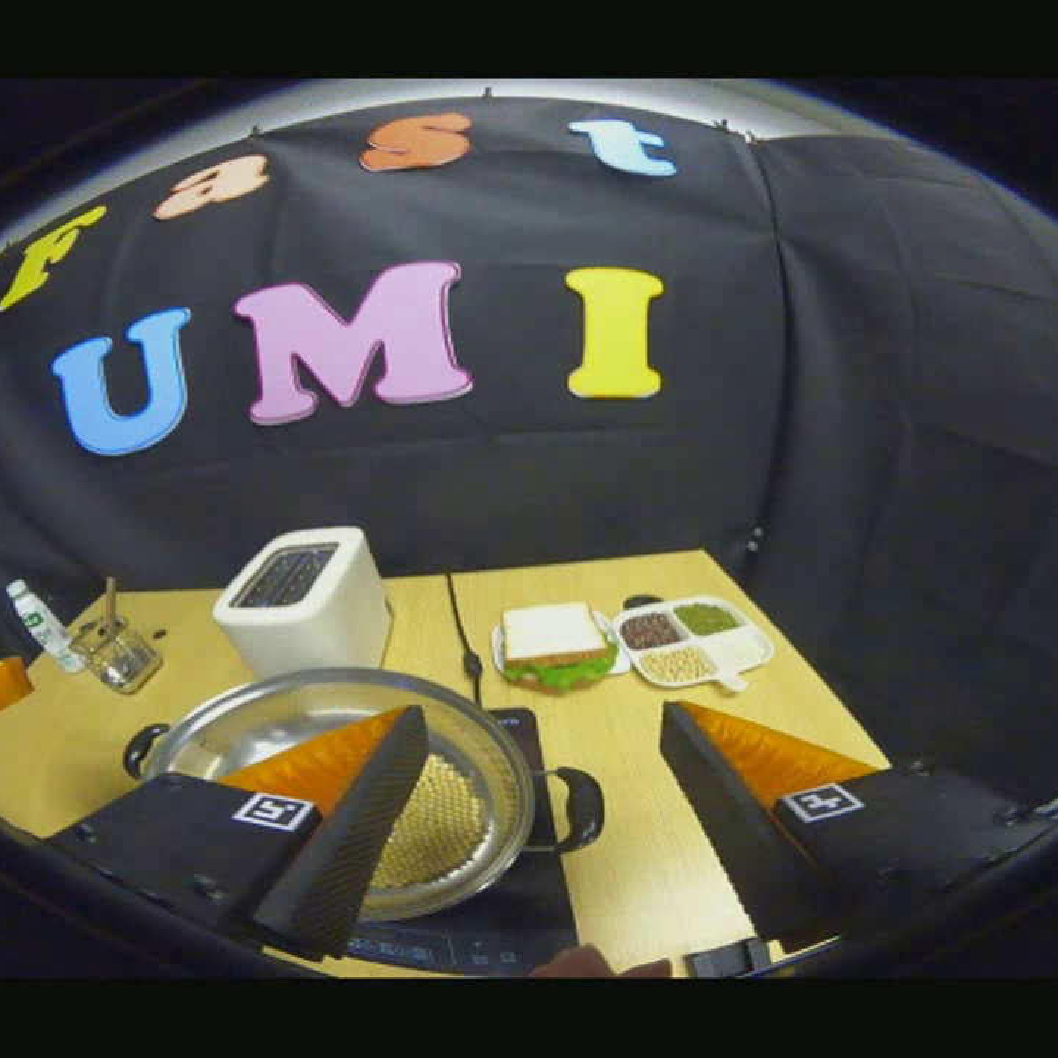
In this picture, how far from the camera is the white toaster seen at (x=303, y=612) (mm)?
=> 328 millimeters
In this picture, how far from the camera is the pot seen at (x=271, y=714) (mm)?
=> 295 millimeters
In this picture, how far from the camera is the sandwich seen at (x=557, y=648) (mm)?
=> 399 millimeters
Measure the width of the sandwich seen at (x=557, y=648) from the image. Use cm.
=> 10.4 centimeters
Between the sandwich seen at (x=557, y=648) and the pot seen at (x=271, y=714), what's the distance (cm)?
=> 26.5 centimeters
